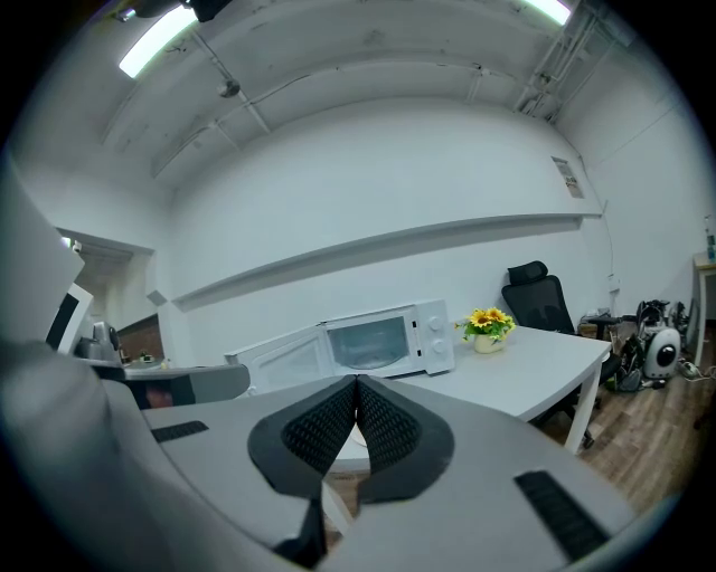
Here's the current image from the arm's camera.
I need the actual distance from the microwave located at [376, 344] to the point at [234, 362], not the on-screen one. In inches, please.
26.6
distance the point at [497, 274] and the point at [347, 323]
In inches, please.
53.3
The microwave located at [376, 344] is how far from the camera? In inches, please.
32.6
What's the range from the camera to the point at [234, 362]? In inches, please.
9.8
Could you estimate how far the point at [264, 269] is from the camera? In inches, please.
52.2
Would the point at [472, 178] be more than 70 inches from the camera in this shot? Yes or no?
No.
